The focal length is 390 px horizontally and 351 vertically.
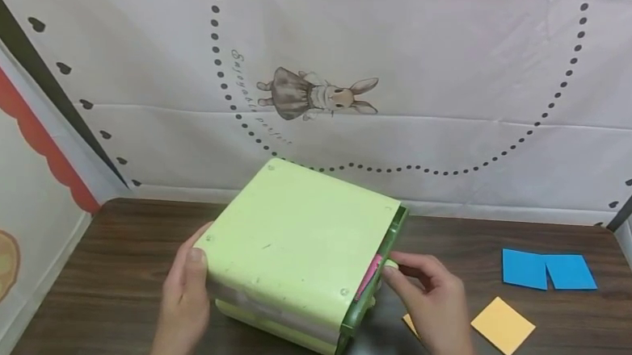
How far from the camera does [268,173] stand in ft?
1.76

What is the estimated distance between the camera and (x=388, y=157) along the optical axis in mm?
667

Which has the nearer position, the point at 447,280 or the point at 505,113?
the point at 447,280

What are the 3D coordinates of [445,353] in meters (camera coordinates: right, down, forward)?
(0.132, 0.200, 0.380)

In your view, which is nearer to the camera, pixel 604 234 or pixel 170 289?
pixel 170 289

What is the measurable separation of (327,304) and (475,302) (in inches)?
12.92

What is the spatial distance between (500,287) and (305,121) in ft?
1.48

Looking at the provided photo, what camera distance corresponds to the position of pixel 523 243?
69.1 cm

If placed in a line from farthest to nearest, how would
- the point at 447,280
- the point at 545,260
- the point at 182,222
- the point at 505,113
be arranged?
the point at 182,222, the point at 545,260, the point at 505,113, the point at 447,280

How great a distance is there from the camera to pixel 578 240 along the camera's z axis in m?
0.69

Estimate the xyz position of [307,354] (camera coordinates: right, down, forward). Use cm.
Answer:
(-1.3, 29.6, 58.0)

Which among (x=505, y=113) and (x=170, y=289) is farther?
(x=505, y=113)

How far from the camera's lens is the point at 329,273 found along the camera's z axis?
0.43 metres

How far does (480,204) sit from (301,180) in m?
0.38

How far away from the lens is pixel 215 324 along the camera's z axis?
634 mm

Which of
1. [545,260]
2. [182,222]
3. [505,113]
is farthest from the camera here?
[182,222]

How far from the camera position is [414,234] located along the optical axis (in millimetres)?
742

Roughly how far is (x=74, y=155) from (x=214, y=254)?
0.40 metres

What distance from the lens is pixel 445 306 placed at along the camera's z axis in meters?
0.40

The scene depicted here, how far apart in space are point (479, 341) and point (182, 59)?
62.2 centimetres

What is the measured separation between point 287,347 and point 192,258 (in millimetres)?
252

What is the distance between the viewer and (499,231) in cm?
72.5

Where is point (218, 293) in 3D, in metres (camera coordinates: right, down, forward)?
(-0.128, 0.172, 0.536)
